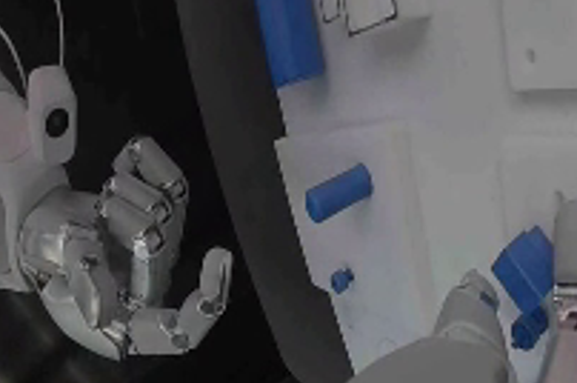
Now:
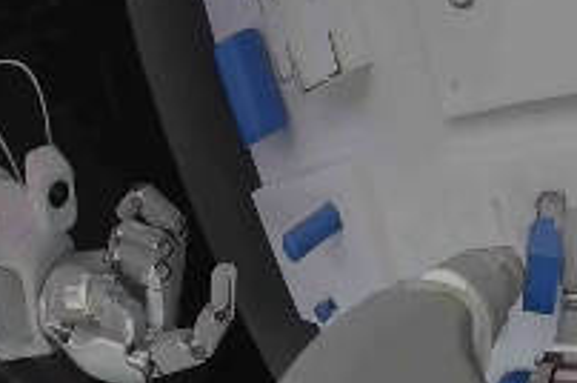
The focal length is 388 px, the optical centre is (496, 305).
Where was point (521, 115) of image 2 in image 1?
out of view
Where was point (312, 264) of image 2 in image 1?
[334, 229]
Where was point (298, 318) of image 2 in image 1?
[310, 285]
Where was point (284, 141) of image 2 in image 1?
[317, 90]
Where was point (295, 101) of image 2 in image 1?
[336, 46]
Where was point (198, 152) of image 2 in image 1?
[222, 91]
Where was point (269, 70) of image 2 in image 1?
[311, 7]
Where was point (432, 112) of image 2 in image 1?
[497, 82]
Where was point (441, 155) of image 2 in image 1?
[500, 133]
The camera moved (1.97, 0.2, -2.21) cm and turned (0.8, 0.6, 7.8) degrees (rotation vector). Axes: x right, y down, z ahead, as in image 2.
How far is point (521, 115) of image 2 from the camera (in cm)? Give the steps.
Same point in image 1: out of view, so can't triangulate
Depth by eye ≈ 15.6 cm
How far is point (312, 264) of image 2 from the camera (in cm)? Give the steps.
Same point in image 1: (334, 229)
Lens distortion: too large to triangulate
Depth by eye ≈ 28.1 cm
